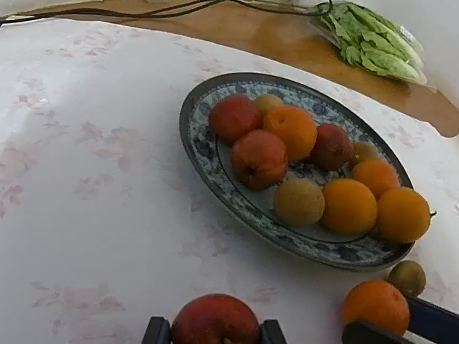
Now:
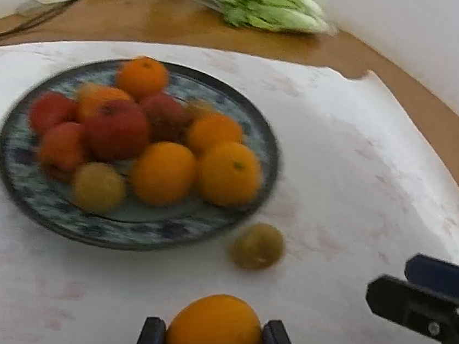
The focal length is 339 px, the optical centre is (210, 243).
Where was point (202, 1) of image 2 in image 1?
[321, 31]
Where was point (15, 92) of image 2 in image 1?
[166, 78]
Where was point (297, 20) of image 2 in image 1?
[402, 69]
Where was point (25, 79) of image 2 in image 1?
[173, 68]
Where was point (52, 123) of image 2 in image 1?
[248, 128]
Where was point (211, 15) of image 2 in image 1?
[325, 46]
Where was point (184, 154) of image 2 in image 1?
[365, 188]
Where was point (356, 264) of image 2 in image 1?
[458, 306]
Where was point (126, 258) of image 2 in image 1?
[306, 271]
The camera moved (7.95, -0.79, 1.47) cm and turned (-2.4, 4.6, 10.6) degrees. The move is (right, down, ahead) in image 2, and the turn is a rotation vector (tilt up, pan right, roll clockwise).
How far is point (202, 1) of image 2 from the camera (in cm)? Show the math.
Match in image 1: (321, 31)
Lens distortion: too large to triangulate
Estimated depth ≈ 38.0 cm
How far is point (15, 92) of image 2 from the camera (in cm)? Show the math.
Match in image 1: (166, 78)
Lens distortion: too large to triangulate
Estimated depth ≈ 21.9 cm
